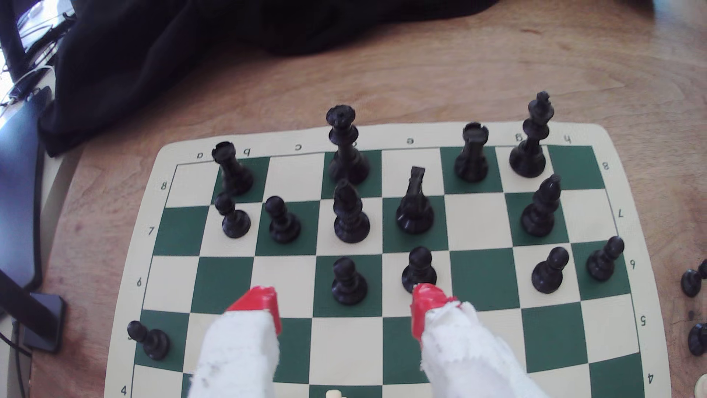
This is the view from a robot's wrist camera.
In the real scene, point [147, 279] and point [579, 292] are separated by 261 mm, point to point.
The distance from the camera to point [579, 292] is 227 mm.
The estimated depth of point [641, 333] from the camera is 207 mm.
Looking through the camera, point [196, 37] is about 324 mm away.
